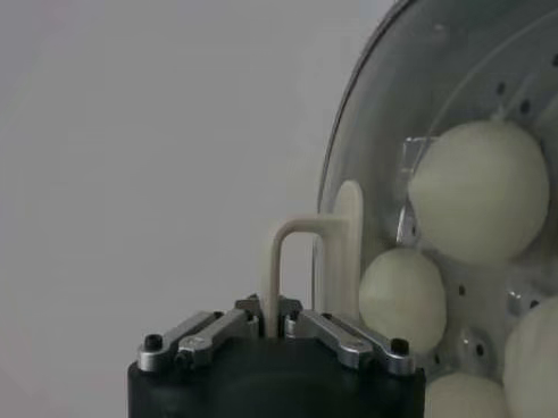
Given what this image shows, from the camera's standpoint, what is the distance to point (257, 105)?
1.586 feet

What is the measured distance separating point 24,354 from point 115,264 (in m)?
0.170

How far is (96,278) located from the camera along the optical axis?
468 millimetres

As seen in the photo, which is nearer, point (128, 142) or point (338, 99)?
point (128, 142)

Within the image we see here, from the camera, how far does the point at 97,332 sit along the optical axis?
475 mm

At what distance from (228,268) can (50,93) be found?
31.3cm

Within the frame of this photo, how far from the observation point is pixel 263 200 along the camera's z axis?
0.495m

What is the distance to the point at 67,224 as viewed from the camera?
456 mm

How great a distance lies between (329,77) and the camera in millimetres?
497

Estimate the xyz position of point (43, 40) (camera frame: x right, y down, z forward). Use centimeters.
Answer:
(-28.5, -20.4, 42.9)

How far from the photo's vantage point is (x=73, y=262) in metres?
0.462

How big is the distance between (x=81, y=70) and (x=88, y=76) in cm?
1.0

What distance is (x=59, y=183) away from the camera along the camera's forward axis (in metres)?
0.450

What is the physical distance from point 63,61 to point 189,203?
231mm

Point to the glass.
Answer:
(375, 136)

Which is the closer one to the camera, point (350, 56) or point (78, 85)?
point (78, 85)

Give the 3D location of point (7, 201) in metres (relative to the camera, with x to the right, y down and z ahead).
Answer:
(-0.341, -0.009, 0.442)
